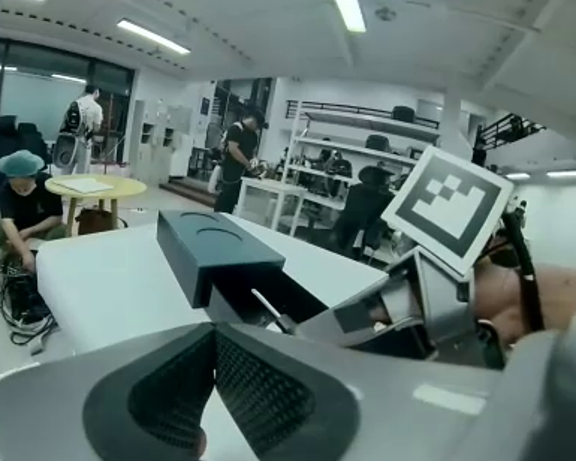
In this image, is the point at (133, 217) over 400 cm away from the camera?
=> Nope.
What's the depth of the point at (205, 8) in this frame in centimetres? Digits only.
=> 200
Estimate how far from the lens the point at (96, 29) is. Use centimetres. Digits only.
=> 201
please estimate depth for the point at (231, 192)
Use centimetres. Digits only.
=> 270
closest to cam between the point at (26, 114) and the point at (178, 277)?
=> point at (178, 277)
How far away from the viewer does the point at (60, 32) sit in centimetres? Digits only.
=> 164
